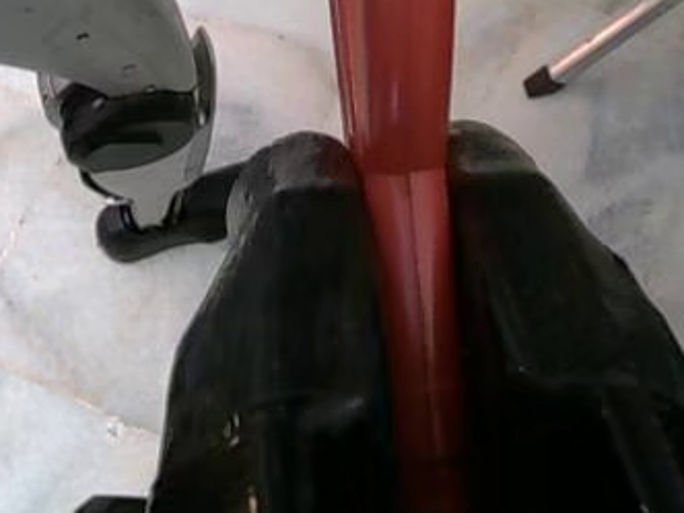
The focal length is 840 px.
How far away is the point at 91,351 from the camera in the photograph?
2.710 feet

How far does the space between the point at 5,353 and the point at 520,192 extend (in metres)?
0.85

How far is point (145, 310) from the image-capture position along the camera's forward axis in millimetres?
835

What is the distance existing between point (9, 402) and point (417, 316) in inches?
32.58

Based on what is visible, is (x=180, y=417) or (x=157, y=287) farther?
(x=157, y=287)

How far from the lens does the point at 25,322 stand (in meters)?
0.85

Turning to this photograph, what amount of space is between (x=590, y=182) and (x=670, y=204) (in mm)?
77

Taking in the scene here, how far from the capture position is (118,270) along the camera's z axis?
854 millimetres

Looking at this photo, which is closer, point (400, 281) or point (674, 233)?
point (400, 281)

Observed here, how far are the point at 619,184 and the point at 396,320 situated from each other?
0.79 metres

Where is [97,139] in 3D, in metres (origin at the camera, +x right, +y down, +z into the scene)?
(-0.139, -0.067, 0.474)

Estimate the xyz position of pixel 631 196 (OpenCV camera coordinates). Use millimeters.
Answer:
(279, -57, 804)

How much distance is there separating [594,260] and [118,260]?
0.80m

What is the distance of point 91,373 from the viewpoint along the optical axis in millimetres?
818

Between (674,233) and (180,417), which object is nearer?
(180,417)

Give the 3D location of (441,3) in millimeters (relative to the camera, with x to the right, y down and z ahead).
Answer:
(8, -21, 68)

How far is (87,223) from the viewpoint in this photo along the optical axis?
877 millimetres

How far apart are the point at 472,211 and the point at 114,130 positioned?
1.409ft

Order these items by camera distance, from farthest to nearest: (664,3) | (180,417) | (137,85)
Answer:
(664,3), (137,85), (180,417)

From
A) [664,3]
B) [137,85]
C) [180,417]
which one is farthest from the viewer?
[664,3]

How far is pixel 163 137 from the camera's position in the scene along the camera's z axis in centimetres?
48.9

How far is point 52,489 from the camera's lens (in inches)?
30.71

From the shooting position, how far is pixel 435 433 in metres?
0.07
